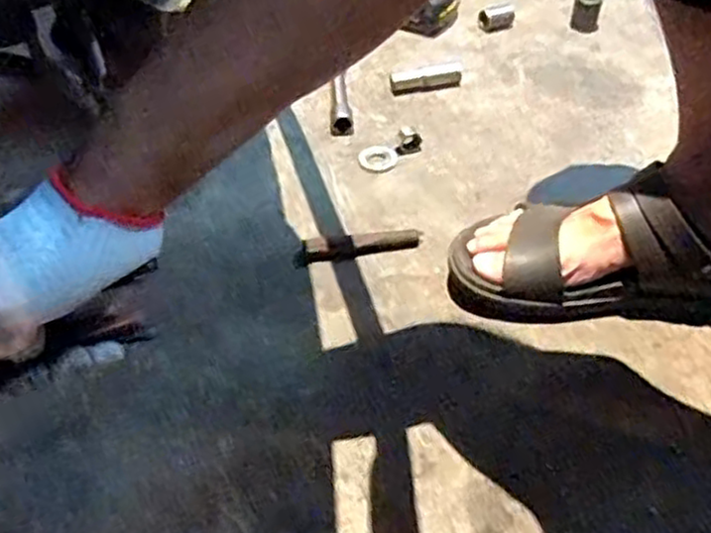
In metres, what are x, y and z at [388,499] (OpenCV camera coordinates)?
(0.021, 0.152, 0.480)

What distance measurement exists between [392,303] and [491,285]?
0.08 metres

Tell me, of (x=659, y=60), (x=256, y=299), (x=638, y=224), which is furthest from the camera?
(x=659, y=60)

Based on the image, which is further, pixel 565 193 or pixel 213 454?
pixel 565 193

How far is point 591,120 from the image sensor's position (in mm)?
780

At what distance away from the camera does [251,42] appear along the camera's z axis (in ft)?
1.08

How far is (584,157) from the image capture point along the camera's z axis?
0.73 m

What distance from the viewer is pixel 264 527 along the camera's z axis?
18.39 inches

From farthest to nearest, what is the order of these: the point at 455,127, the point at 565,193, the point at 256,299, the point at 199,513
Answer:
the point at 455,127, the point at 565,193, the point at 256,299, the point at 199,513

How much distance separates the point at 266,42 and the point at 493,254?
0.30 meters

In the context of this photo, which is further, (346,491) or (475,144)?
(475,144)

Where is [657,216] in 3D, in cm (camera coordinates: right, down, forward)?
(22.1, -3.7, 53.4)

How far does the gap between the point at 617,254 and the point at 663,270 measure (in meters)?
0.04

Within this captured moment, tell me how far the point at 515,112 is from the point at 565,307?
294 millimetres

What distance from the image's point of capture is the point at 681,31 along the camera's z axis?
0.50 m

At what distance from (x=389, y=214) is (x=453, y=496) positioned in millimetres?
273

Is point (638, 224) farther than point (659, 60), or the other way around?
point (659, 60)

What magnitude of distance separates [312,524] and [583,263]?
27.2 cm

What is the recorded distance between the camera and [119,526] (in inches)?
18.33

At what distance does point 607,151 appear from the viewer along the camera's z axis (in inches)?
29.06

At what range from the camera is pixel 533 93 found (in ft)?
2.70

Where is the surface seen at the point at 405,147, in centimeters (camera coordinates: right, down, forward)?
(5.0, -12.0, 73.9)

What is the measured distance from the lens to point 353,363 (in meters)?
0.55
